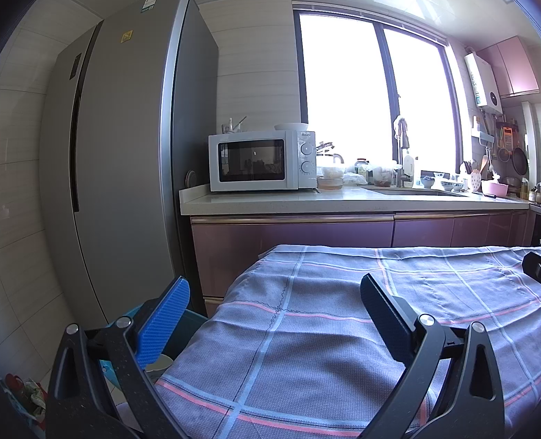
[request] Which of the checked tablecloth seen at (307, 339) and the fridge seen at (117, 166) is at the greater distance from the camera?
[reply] Looks like the fridge.
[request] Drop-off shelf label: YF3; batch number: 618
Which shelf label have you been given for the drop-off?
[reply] The drop-off shelf label is YF3.
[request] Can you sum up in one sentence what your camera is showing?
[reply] It shows a kitchen with a tall grey fridge, a counter below a bright window, and a table covered by a checked cloth, with black and blue gripper fingers in front.
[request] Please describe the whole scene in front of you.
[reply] You are looking at a kitchen with a big grey fridge on the left and a long counter along the back wall, under a bright window. The counter holds a microwave, a sink with a tap and assorted kitchen items, above glossy purplish cabinets. In the foreground, a table is covered with a blue-grey checked cloth, and black gripper parts with blue pads reach into view.
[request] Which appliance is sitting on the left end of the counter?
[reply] A white microwave.
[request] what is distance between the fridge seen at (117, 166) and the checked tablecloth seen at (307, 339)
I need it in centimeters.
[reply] The distance is about 75.9 centimetres.
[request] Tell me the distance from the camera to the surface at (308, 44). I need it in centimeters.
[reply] Estimated at 112.4 centimetres.
